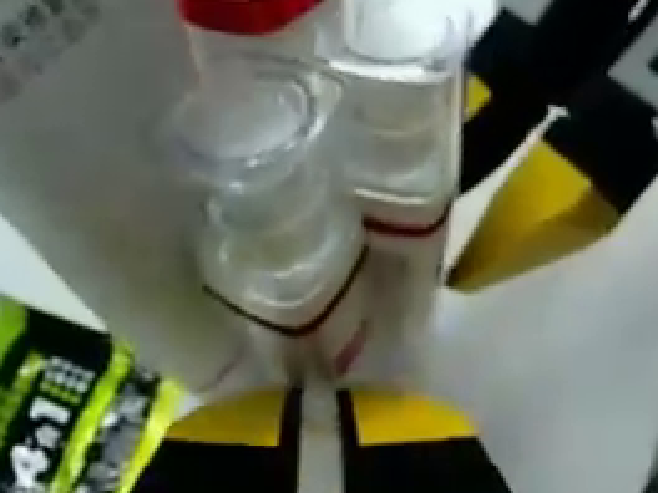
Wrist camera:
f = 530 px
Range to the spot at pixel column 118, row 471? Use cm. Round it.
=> roughly 16 centimetres
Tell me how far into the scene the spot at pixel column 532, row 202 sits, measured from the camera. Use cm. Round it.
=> roughly 12 centimetres
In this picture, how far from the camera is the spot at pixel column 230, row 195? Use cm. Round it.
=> roughly 8 centimetres
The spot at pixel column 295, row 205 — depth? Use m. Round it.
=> roughly 0.08 metres
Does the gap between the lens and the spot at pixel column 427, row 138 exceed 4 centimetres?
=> yes
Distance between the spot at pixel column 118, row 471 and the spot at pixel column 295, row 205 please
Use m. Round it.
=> roughly 0.13 metres
